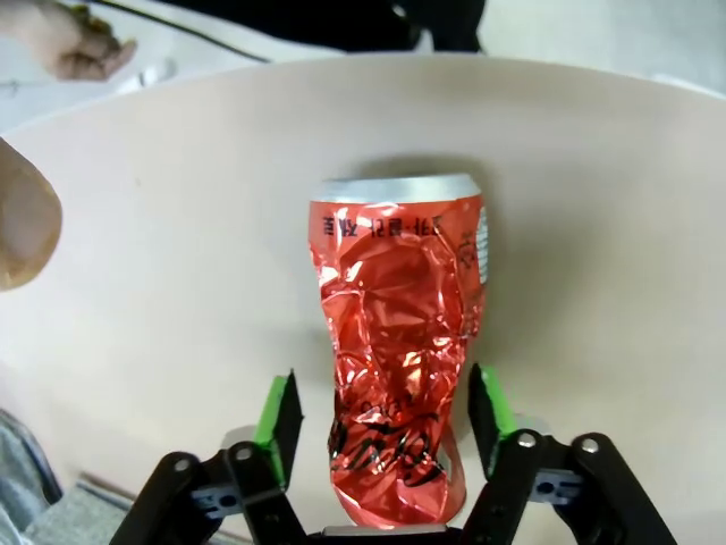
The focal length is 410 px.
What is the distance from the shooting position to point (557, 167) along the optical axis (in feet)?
0.432

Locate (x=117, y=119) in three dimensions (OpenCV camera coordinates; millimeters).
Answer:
(-123, -81, 174)

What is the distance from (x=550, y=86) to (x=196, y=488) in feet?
0.543

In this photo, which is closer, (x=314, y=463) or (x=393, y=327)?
(x=393, y=327)

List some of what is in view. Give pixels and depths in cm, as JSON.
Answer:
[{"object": "crumpled red metal can", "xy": [397, 284], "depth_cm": 11.5}]

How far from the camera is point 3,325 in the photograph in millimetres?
261

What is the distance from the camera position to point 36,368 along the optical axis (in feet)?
0.841

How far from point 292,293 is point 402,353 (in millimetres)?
67

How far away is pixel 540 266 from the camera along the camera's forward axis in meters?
0.143

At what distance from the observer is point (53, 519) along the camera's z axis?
0.221m

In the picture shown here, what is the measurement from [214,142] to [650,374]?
207 millimetres

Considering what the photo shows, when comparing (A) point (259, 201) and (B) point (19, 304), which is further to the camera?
(B) point (19, 304)

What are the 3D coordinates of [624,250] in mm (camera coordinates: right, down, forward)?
(96, -11, 132)

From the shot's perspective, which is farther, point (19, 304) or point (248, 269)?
point (19, 304)

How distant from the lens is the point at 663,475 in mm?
148

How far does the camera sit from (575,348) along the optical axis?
0.481 feet

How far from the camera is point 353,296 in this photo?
118mm

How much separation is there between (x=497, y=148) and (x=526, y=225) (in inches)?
1.15
